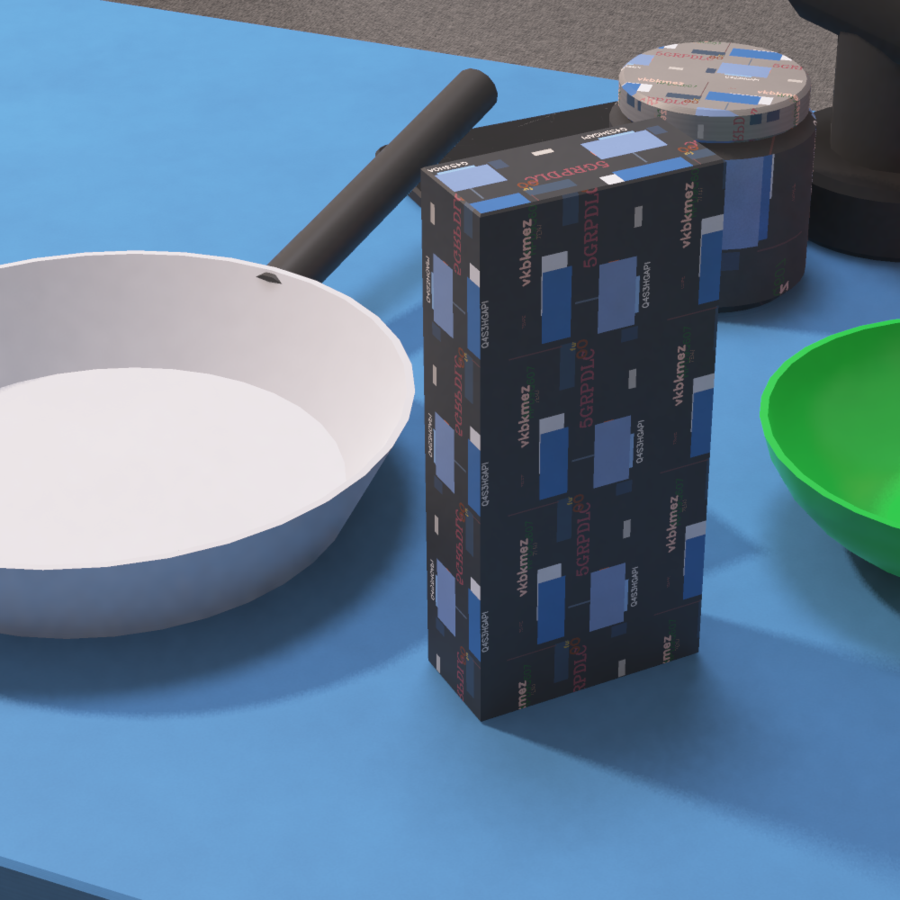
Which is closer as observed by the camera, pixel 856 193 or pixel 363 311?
pixel 363 311

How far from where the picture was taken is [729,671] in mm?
802

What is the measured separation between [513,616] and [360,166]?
453mm

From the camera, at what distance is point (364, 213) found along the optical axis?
1.00 meters

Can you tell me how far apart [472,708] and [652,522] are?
0.283 feet

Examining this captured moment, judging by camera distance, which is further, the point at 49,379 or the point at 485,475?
the point at 49,379

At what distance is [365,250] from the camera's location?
108.4 centimetres

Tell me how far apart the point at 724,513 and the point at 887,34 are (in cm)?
25.9

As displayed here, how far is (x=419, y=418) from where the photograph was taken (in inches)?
37.44

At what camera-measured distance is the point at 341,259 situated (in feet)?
3.26

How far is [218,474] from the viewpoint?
90.7 centimetres

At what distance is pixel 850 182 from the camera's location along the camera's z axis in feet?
3.48

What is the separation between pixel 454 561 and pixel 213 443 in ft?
0.63

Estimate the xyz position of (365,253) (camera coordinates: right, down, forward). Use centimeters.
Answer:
(-3.9, -9.0, 108.2)

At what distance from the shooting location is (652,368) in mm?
741

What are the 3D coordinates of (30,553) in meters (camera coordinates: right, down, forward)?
(-0.154, 0.038, 0.860)
